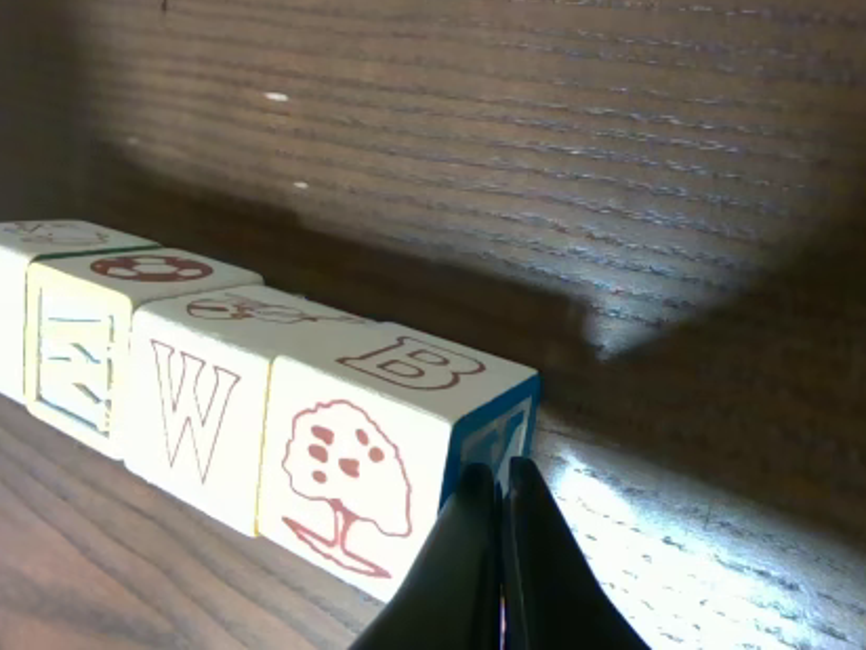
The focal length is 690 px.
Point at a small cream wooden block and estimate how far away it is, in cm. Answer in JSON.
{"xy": [89, 291], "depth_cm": 11.5}
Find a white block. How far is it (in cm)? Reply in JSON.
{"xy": [389, 407], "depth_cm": 8.9}
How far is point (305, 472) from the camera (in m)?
0.096
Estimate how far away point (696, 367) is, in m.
0.099
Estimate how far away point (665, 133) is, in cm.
9.8
